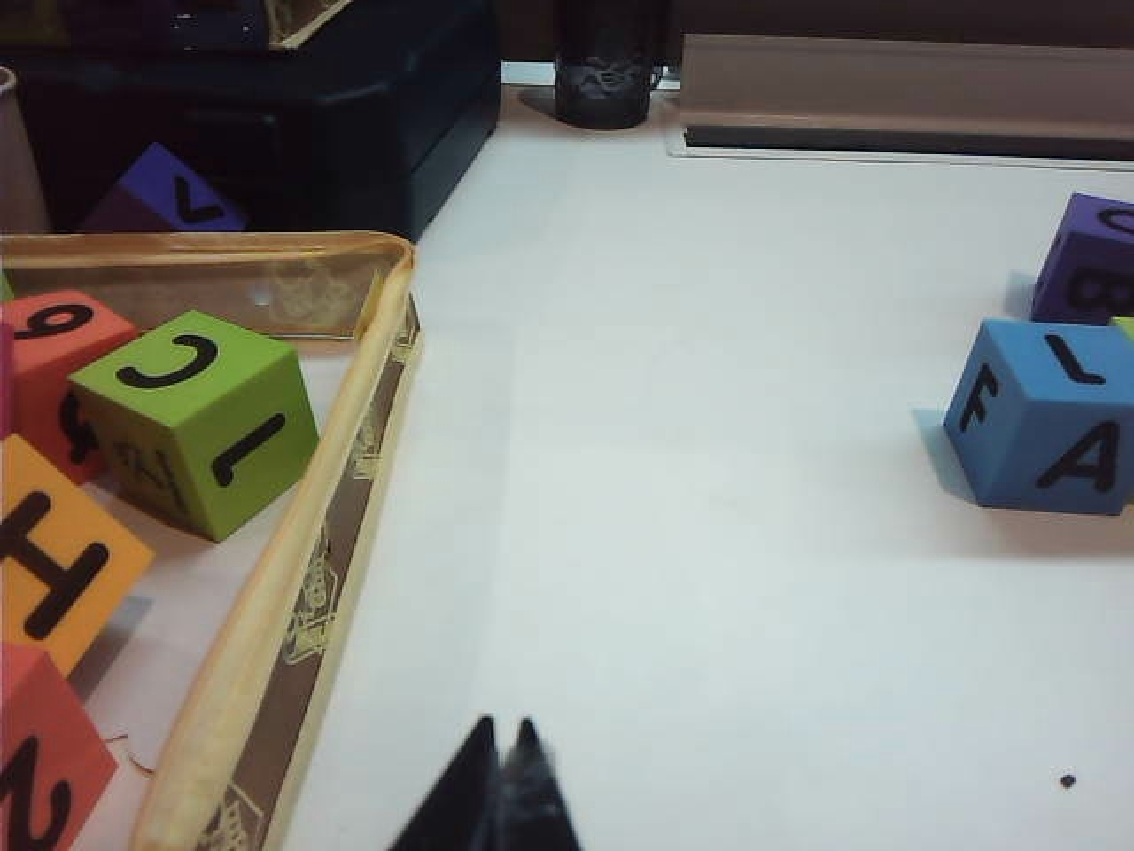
If a radar at the camera scanned the scene, which of the purple block seen at (1085, 284) or the green block seen at (199, 408) would give the shorter echo delay? Format: JSON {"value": "the green block"}
Suppose the blue block seen at (1040, 412) and the green block seen at (199, 408) swapped spots. In the image, which side of the green block seen at (199, 408) would the blue block seen at (1040, 412) then be on: right or left? Format: JSON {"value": "left"}
Someone ordered these by distance from the lens, farthest first: the purple block seen at (1085, 284), then the green block seen at (199, 408). Is that correct or wrong? Format: JSON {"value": "correct"}
Which side of the photo, top or bottom, should a crop start from so that the purple block seen at (1085, 284) disappears before the blue block seen at (1040, 412)? Format: JSON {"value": "top"}
After a horizontal flip of the picture, would the green block seen at (199, 408) sit further to the right or left than the blue block seen at (1040, 412)? Format: JSON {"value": "right"}
A horizontal line sweeps down the photo from the top edge. Which of the blue block seen at (1040, 412) or the purple block seen at (1085, 284) does it touch first? Format: JSON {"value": "the purple block"}
